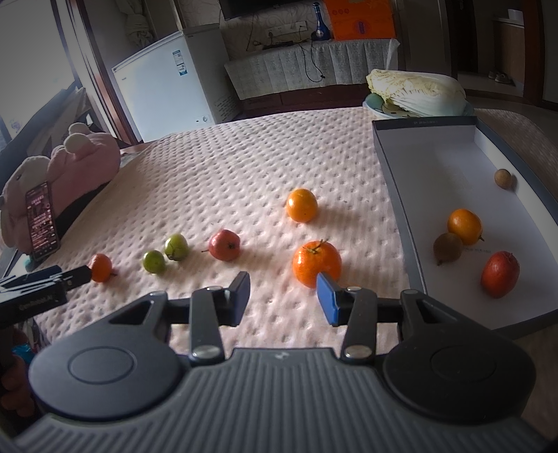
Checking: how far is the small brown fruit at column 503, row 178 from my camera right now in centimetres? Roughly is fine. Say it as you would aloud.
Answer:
Twenty-two centimetres
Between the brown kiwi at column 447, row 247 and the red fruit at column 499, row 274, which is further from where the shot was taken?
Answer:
The brown kiwi
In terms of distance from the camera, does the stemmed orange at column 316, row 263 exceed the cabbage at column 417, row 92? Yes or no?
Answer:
No
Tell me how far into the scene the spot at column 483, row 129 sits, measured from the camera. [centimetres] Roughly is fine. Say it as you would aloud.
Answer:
Twenty-seven centimetres
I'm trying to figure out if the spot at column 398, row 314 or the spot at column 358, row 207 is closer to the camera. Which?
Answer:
The spot at column 398, row 314
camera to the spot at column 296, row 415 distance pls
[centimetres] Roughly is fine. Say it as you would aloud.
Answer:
Four centimetres
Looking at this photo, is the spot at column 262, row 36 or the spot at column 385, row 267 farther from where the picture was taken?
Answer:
The spot at column 262, row 36
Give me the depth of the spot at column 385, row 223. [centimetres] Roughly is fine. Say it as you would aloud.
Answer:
Twenty-four centimetres
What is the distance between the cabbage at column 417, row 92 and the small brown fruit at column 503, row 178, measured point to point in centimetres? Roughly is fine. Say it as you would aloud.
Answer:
Twenty-one centimetres
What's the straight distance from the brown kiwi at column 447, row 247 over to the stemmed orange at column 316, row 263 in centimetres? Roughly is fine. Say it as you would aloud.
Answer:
Eleven centimetres
